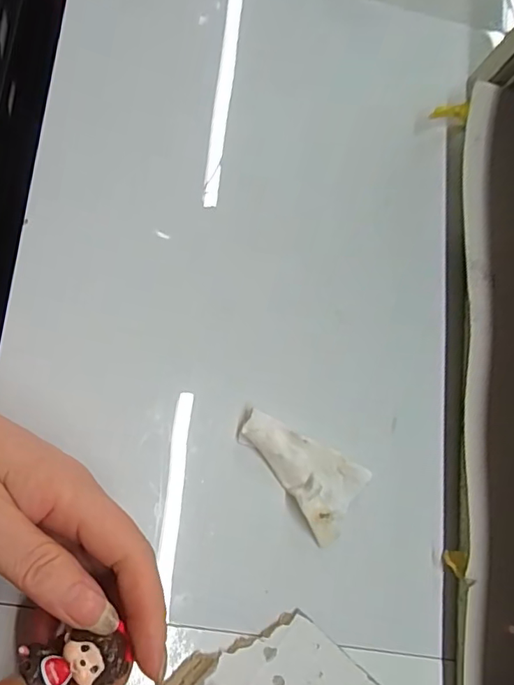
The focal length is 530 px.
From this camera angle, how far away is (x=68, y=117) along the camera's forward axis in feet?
1.542

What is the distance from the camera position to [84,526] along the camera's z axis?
17.7cm

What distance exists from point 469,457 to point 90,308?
0.412 metres

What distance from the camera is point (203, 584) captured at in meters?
0.248

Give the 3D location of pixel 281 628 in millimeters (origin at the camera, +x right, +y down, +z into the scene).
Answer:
(11, 144, 249)

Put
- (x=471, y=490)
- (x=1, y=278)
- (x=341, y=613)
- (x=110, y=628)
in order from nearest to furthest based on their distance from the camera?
(x=110, y=628), (x=341, y=613), (x=471, y=490), (x=1, y=278)

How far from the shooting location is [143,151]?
1.577 feet

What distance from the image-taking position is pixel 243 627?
24.4cm

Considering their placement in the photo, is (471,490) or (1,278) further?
(1,278)

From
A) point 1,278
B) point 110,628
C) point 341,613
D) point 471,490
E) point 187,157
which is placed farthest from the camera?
point 1,278

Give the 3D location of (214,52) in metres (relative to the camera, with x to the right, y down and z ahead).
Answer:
(-0.038, -0.183, 0.406)

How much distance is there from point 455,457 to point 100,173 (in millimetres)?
377

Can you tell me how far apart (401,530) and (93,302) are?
408 mm

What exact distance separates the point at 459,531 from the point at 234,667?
14.2 centimetres

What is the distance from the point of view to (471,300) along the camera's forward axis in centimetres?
33.7

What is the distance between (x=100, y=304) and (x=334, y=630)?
427 mm

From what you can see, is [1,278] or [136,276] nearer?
[136,276]

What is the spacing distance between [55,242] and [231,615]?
424 mm

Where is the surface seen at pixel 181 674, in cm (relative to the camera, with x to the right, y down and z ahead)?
(-3.5, 15.8, 22.3)

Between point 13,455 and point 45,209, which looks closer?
point 13,455

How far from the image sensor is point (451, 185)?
36.3 cm

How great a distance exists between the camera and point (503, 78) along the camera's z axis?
390 mm

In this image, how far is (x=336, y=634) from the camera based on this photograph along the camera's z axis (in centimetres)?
26.0
